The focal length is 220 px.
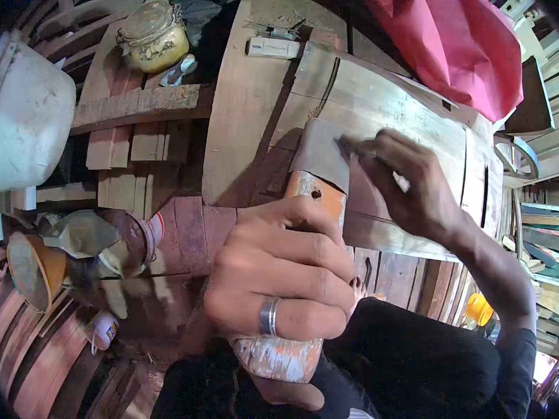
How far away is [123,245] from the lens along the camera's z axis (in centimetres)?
61.4

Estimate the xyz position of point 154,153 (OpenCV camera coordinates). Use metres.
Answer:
(-0.231, -0.105, 0.338)

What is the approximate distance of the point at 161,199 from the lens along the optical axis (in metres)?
0.407

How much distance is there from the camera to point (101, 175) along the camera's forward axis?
361mm

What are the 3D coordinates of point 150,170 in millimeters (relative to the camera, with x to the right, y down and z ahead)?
(-269, -84, 389)

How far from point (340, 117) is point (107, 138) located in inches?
16.58

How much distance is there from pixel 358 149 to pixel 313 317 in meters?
0.160

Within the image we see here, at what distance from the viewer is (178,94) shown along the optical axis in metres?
0.273

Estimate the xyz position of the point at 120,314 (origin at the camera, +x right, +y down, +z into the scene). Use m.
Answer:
(-1.001, 0.653, 0.953)

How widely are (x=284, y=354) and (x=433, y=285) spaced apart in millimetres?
1433

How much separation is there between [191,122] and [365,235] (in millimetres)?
387

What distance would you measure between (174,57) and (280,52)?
8.04 inches

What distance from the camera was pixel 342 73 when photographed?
24.3 cm

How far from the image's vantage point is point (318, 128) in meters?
0.218

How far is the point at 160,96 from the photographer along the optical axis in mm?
269

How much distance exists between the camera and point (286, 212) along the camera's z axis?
0.131m

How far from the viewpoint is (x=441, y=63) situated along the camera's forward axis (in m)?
0.200
